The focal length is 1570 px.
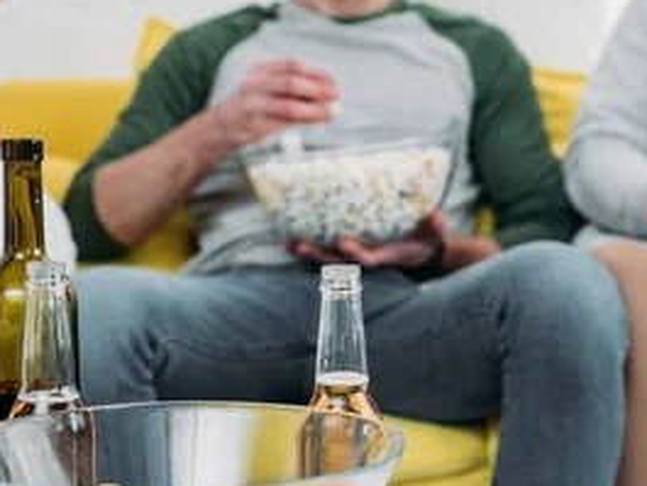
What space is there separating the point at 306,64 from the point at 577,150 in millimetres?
431

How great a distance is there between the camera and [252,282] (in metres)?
2.14

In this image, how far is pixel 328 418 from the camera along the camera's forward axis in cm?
99

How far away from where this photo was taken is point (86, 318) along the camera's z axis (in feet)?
6.58

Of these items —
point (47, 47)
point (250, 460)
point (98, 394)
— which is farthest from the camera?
point (47, 47)

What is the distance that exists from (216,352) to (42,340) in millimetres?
979

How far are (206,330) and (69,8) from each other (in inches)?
38.9

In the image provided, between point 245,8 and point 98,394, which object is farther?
point 245,8

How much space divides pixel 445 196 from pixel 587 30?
26.1 inches

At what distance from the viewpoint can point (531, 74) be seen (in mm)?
2492

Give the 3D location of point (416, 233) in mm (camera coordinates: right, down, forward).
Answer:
(126, -13, 2130)

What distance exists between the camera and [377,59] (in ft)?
8.03

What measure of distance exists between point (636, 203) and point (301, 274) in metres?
0.50

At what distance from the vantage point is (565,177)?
240 centimetres

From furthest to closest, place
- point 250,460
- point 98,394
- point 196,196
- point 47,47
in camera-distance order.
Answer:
1. point 47,47
2. point 196,196
3. point 98,394
4. point 250,460

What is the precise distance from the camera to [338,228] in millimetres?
2074

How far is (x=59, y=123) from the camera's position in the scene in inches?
103

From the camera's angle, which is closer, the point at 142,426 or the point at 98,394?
the point at 142,426

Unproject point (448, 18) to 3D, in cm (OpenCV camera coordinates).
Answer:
(20, -36, 249)

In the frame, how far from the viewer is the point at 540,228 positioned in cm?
235

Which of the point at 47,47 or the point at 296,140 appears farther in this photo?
the point at 47,47

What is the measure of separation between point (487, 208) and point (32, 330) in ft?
4.77

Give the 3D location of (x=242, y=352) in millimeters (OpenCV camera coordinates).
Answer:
(-105, 144, 2057)
